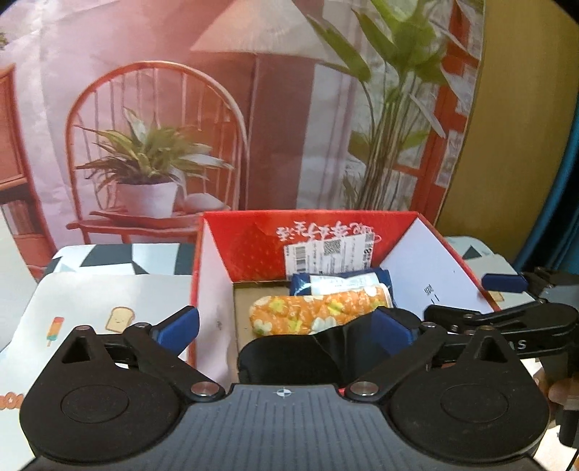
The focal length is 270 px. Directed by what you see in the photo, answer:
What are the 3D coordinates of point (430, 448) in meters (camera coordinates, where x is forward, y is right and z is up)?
(0.035, 0.029, -0.040)

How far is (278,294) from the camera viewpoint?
14.25 inches

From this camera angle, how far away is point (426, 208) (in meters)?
0.605

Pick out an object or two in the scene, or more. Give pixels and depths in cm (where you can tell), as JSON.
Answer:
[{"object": "orange floral roll", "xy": [318, 312], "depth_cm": 29.6}, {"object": "red strawberry box", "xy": [214, 286]}, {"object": "black eye mask", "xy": [290, 357]}, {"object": "blue packet", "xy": [340, 281], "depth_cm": 33.4}, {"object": "white cartoon-print cloth", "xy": [94, 304], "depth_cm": 31.4}]

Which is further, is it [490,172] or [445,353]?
[490,172]

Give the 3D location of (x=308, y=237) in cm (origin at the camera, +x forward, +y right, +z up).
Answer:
(33.7, 3.0, 0.7)

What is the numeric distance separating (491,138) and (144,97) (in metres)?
0.752

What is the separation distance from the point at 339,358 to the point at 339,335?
2.8 cm

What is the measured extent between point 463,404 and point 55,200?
727mm

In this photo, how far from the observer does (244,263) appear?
1.133 ft

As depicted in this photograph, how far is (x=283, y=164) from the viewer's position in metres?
0.512

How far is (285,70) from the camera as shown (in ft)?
1.303

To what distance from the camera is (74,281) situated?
0.341m

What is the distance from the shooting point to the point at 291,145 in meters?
0.489

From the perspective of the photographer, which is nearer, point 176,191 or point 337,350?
point 337,350

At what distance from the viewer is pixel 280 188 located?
0.543 m

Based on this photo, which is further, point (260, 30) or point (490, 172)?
point (490, 172)

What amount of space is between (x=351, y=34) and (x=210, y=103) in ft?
0.927
